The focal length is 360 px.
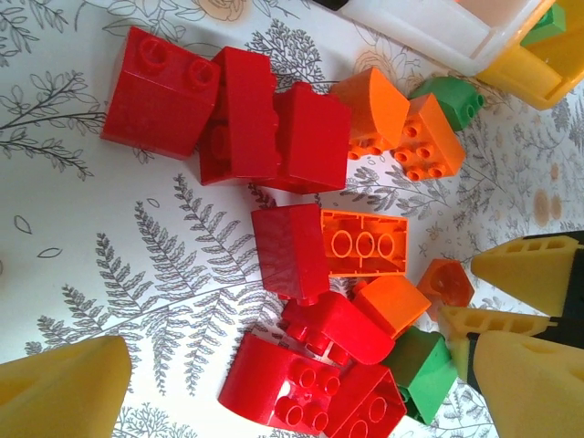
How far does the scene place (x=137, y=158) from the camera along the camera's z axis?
138mm

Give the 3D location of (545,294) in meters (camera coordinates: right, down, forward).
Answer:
(0.162, 0.049, 0.228)

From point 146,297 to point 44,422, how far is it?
0.248 feet

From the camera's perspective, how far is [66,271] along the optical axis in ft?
0.407

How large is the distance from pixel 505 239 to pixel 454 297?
0.388ft

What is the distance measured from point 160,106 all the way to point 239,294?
0.284 feet

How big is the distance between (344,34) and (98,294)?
185mm

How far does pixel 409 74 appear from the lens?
240mm

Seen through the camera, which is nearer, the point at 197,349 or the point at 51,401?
the point at 51,401

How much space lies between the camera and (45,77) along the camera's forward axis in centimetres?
12.2

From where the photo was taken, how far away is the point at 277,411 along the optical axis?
0.151 meters

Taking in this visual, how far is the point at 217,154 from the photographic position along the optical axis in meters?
0.140

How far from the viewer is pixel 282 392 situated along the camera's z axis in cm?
15.4

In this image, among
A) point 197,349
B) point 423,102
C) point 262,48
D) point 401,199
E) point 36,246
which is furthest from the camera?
point 401,199

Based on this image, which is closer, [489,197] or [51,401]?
[51,401]

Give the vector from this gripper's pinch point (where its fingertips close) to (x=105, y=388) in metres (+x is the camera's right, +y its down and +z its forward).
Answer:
(-0.047, 0.006, -0.010)

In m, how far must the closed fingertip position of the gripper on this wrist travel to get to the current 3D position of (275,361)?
0.068

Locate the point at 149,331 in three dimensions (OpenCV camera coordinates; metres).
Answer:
(-0.058, 0.044, 0.140)

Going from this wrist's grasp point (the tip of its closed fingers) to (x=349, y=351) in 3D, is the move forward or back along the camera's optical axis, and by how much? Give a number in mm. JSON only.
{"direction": "forward", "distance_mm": 65}

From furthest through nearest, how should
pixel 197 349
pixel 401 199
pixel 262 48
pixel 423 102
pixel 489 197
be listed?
pixel 489 197, pixel 401 199, pixel 423 102, pixel 262 48, pixel 197 349

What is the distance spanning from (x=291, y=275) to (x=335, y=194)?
66 millimetres

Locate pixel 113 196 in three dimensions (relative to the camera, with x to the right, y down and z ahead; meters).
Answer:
(-0.069, -0.009, 0.133)

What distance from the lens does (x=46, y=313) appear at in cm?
12.0

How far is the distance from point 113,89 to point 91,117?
0.060ft

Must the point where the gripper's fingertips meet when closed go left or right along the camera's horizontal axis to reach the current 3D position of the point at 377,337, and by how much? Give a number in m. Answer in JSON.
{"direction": "right", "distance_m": 0.037}

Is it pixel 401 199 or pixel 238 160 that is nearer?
pixel 238 160

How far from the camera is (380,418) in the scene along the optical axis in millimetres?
183
